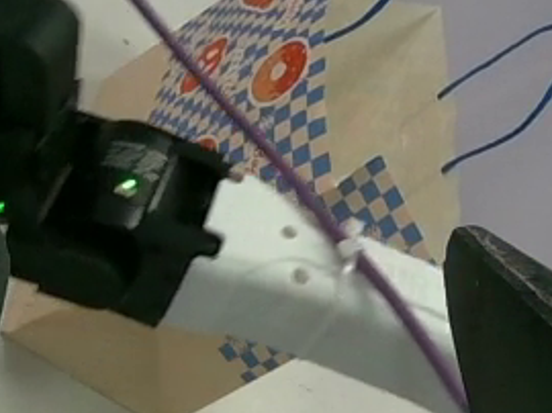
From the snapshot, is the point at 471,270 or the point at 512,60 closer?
the point at 471,270

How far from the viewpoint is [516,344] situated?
4.38 inches

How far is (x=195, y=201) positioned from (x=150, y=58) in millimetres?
355

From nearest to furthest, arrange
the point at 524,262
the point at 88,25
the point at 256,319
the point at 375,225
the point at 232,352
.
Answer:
the point at 524,262 → the point at 256,319 → the point at 375,225 → the point at 232,352 → the point at 88,25

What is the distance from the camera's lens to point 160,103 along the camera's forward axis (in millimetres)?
587

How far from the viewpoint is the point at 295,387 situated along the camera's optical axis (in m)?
0.753

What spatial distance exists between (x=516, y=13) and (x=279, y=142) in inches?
26.33

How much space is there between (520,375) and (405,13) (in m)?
0.539

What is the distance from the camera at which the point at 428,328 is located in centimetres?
35.2

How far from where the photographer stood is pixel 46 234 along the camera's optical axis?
0.324m

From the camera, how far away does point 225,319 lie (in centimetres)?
35.4

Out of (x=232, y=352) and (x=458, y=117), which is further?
(x=458, y=117)

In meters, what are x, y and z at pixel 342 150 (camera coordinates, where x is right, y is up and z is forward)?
(0.036, 0.031, 0.438)

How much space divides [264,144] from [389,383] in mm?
138

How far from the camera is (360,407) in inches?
32.02

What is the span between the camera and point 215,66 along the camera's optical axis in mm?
551

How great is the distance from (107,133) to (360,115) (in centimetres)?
17.4

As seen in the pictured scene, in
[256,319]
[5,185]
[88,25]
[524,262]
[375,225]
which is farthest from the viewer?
[88,25]

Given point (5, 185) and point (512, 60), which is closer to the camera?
point (5, 185)

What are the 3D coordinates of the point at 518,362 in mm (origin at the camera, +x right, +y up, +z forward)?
(33, -21, 110)

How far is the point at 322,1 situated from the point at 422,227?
153 millimetres

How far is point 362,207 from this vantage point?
0.469 m

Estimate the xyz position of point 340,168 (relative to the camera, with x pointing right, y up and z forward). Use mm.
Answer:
(33, 20, 418)
